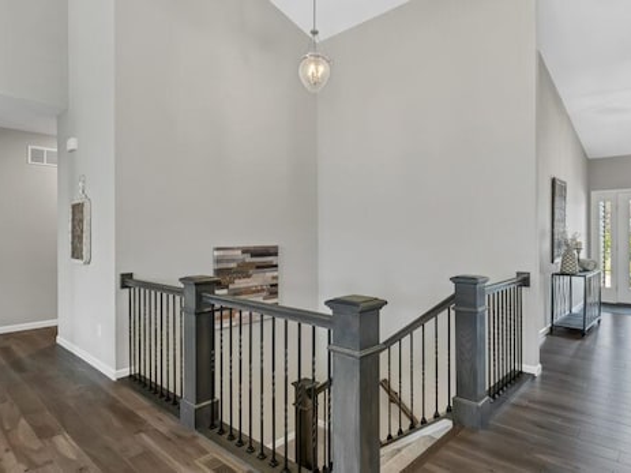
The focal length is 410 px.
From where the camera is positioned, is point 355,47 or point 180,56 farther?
point 355,47

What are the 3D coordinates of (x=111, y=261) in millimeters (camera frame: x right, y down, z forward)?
(-1902, 228, 3843)

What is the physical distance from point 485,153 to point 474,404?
7.96 ft

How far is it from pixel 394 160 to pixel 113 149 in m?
3.01

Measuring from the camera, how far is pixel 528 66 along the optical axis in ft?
12.3

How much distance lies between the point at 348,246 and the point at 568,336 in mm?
2967

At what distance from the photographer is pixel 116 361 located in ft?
12.4

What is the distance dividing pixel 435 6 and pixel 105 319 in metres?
4.73

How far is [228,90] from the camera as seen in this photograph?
4.71 metres

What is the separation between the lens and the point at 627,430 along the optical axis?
274 cm

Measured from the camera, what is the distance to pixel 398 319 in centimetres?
490

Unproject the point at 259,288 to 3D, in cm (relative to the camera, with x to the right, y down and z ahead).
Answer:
(-68, 63, 502)

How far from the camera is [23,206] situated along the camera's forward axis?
18.4 ft

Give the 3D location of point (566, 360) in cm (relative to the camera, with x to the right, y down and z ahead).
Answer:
(256, 127, 418)

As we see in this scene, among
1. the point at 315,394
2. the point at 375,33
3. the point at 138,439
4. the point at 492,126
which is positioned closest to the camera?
the point at 138,439

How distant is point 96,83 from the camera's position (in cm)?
409

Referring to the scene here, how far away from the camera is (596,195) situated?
24.2ft

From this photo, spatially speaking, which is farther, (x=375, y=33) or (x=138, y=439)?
(x=375, y=33)

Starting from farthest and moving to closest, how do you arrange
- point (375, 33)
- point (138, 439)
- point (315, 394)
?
point (375, 33) → point (315, 394) → point (138, 439)

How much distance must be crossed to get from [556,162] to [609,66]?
1148 mm

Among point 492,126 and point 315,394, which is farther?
point 492,126

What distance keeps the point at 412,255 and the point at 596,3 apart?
9.71 ft

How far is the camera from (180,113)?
427cm
